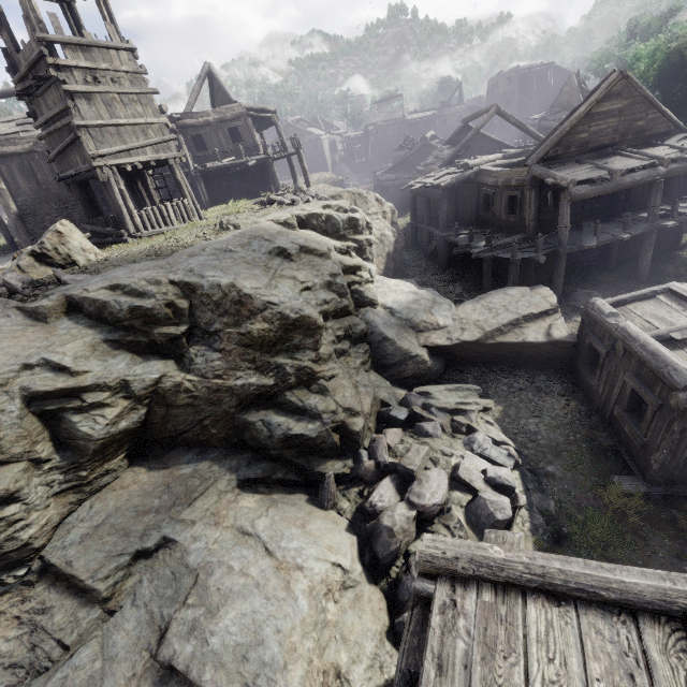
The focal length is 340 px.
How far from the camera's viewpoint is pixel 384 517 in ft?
25.0

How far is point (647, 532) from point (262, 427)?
9202 millimetres

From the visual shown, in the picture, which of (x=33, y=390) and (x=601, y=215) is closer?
(x=33, y=390)

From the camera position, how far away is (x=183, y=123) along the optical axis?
70.2ft

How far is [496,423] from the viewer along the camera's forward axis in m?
10.9

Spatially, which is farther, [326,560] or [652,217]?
[652,217]

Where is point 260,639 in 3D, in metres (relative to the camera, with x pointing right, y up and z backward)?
(-1.38, -4.92, -5.71)

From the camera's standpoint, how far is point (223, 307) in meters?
8.53

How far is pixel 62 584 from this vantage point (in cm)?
669

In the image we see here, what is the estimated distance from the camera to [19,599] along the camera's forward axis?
21.3 ft

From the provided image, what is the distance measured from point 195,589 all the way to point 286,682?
248 centimetres

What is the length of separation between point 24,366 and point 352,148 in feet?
220

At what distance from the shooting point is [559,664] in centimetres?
283

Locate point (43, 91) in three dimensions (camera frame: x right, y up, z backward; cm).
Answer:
(-1088, 913, -1246)

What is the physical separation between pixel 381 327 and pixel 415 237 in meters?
15.7

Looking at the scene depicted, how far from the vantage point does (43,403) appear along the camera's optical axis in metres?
6.77

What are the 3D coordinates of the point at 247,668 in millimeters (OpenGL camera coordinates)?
(-1504, -5085, -5379)

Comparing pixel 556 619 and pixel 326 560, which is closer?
pixel 556 619

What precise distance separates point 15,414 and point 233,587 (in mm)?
5183

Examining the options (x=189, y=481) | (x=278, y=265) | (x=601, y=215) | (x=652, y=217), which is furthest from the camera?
(x=601, y=215)

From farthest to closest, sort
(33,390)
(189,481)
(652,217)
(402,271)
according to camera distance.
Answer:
1. (402,271)
2. (652,217)
3. (189,481)
4. (33,390)

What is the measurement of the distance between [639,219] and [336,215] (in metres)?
14.4

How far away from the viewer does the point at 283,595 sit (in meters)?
6.33
